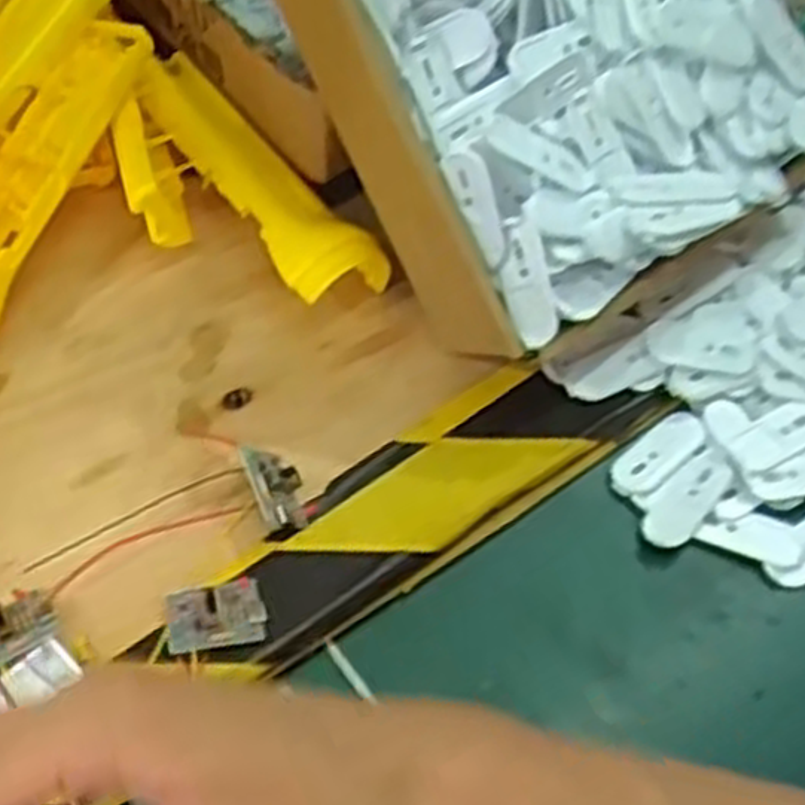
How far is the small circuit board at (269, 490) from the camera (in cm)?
46.0
